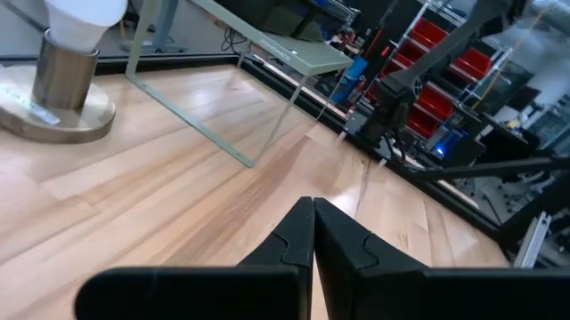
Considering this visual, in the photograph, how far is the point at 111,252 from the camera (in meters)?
0.21

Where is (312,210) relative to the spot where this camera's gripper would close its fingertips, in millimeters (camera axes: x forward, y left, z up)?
(-18, 2, 4)

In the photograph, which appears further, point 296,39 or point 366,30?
point 366,30

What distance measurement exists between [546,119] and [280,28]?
442.2 centimetres

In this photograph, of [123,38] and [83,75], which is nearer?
[83,75]

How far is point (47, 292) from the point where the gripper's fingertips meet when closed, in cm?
17.7

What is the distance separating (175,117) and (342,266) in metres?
0.37

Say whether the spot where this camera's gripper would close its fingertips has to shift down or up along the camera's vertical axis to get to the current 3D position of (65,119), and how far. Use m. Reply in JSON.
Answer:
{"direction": "up", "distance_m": 0.059}

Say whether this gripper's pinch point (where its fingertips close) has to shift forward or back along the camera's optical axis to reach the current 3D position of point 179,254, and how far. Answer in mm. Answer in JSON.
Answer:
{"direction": "forward", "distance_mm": 125}

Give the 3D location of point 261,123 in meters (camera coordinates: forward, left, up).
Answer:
(0.506, 0.045, 0.069)

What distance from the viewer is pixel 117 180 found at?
262 mm

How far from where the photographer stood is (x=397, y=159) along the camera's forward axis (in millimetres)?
644

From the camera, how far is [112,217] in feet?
0.76

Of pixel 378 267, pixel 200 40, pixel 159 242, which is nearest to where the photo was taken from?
pixel 378 267

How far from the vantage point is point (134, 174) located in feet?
0.91

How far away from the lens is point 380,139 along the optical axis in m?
0.66

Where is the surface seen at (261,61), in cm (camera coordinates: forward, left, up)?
(72.3, 6.5, 25.3)

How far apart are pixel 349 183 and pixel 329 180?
4.8 centimetres

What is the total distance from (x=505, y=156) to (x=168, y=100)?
3865mm

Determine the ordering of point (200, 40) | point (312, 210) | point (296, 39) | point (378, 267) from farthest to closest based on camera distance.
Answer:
point (200, 40) > point (296, 39) > point (312, 210) > point (378, 267)

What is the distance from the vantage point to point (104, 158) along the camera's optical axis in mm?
273

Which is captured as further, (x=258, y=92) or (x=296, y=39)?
(x=258, y=92)

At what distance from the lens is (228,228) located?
283 millimetres

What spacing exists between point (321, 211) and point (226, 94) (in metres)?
0.47

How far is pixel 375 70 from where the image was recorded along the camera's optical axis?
3.60 meters

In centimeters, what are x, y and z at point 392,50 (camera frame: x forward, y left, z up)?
(353.1, -129.1, 138.5)

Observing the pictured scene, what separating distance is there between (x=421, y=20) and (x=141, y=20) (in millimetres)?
3913
